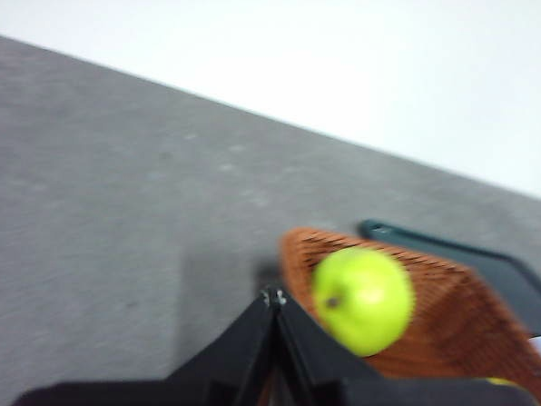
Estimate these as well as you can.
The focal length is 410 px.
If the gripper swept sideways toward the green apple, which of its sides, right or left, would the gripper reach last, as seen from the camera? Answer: right
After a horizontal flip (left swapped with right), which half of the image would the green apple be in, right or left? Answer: left
